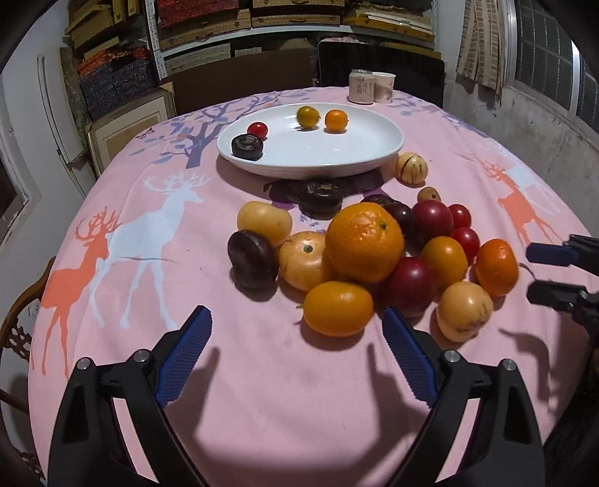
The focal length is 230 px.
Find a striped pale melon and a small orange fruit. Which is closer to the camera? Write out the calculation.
Striped pale melon: at (411, 169), depth ≈ 22.7 cm
Small orange fruit: at (338, 308), depth ≈ 11.9 cm
Depths: 11.9 < 22.7
Closer: small orange fruit
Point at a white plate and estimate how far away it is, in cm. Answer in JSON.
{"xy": [374, 159], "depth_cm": 20.9}
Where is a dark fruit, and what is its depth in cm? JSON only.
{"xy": [247, 147], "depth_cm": 26.6}
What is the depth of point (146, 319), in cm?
14.4
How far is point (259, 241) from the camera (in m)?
0.15
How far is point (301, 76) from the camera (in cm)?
110.3
